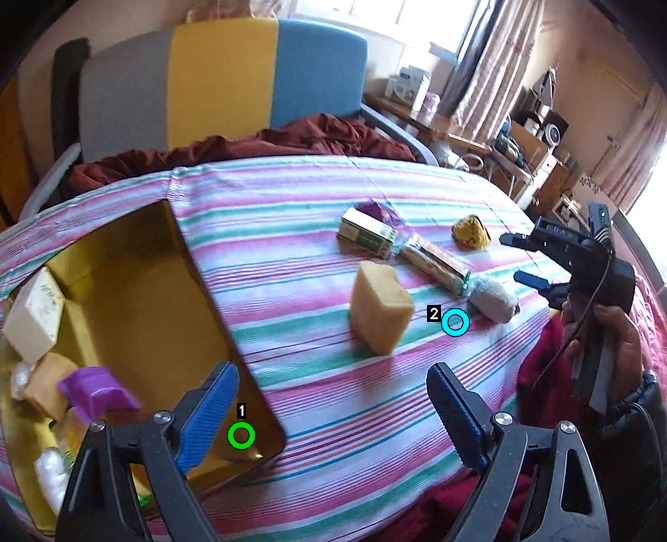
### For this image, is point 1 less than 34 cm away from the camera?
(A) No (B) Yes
B

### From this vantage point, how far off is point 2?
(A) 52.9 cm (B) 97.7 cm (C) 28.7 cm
C

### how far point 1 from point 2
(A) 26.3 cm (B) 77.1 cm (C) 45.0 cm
A

